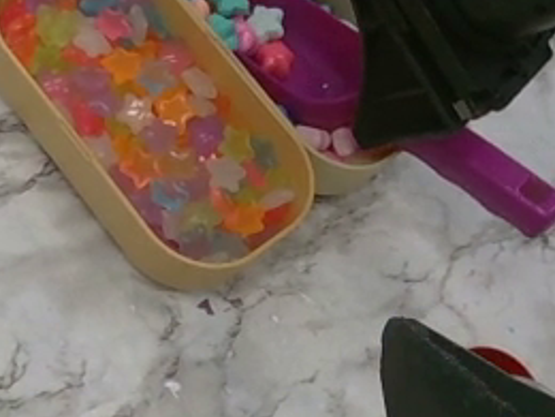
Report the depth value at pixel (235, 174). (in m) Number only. 0.439
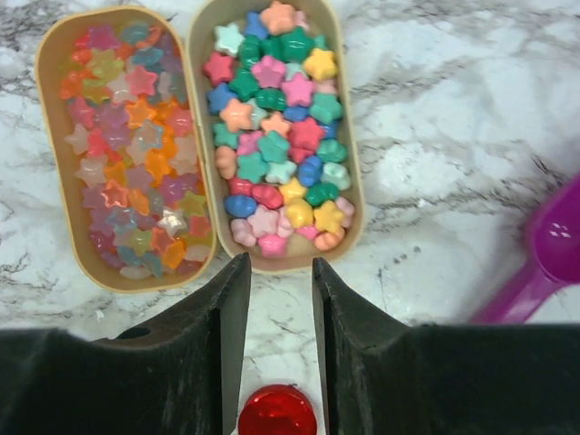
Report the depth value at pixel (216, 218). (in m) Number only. 0.244
